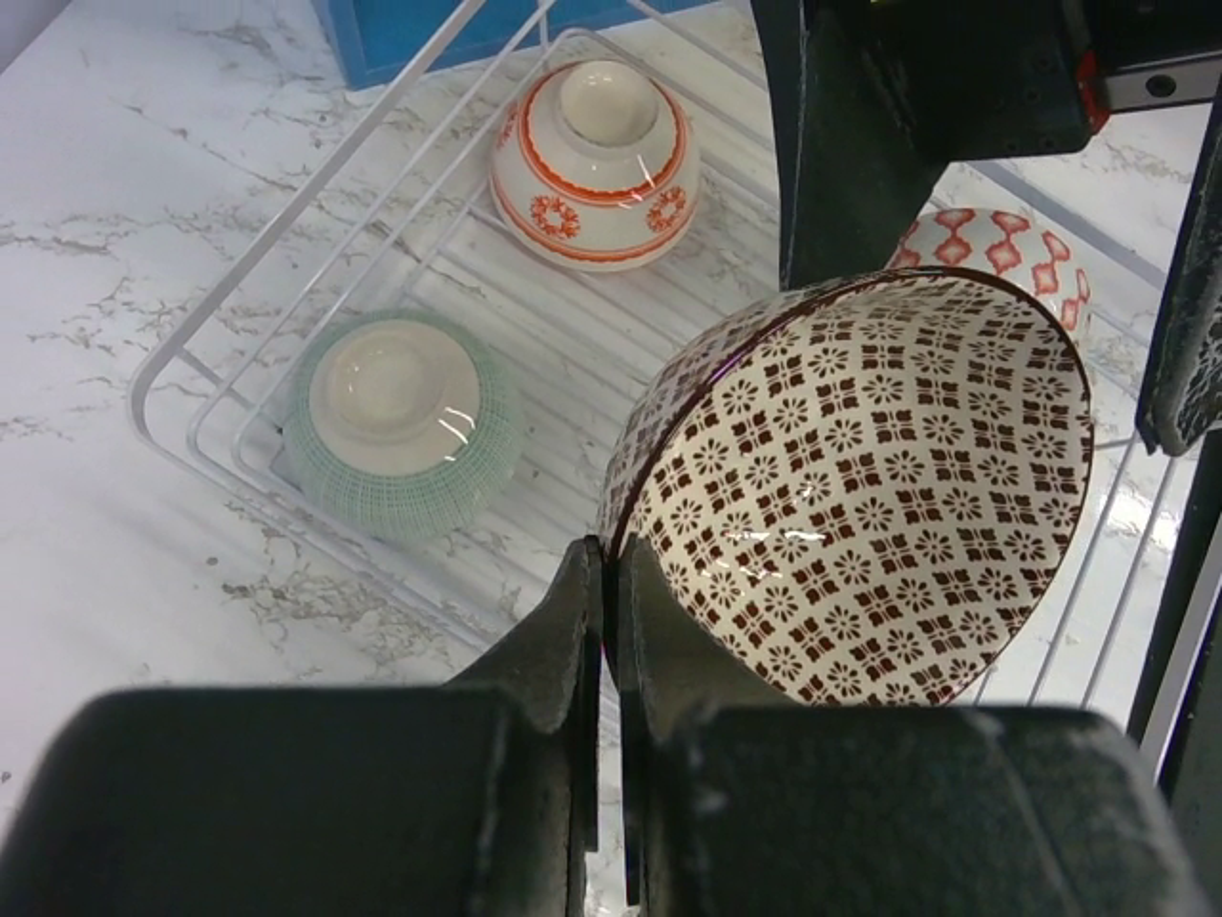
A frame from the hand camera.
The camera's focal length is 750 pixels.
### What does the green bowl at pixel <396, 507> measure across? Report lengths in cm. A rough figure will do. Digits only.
10

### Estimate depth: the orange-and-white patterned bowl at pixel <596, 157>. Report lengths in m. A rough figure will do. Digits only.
0.35

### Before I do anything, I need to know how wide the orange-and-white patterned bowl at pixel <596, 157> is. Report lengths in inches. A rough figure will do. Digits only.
4

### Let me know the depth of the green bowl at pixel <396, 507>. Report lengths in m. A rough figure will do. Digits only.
0.32

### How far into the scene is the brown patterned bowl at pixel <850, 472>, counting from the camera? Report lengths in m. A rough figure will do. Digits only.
0.19

